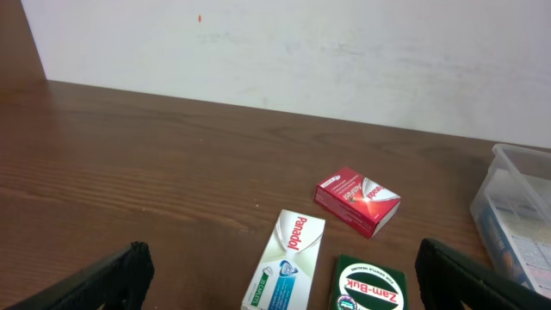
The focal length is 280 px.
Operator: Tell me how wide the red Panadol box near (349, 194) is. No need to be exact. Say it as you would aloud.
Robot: Nine centimetres.
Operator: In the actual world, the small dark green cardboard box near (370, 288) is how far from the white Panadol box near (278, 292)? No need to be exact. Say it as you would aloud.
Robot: Eight centimetres.
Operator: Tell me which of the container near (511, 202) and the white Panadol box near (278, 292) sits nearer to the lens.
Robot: The white Panadol box.
